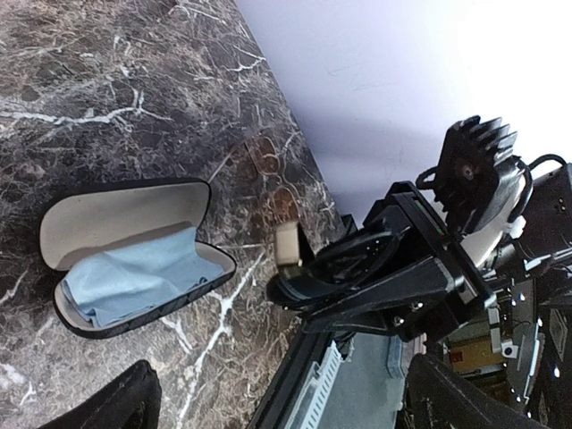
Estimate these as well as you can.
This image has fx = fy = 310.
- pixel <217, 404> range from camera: 25 cm.
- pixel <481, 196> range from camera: 11 cm.
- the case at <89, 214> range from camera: 18 cm.
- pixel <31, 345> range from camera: 14 cm.
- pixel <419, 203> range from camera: 18 cm.
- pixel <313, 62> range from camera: 63 cm.
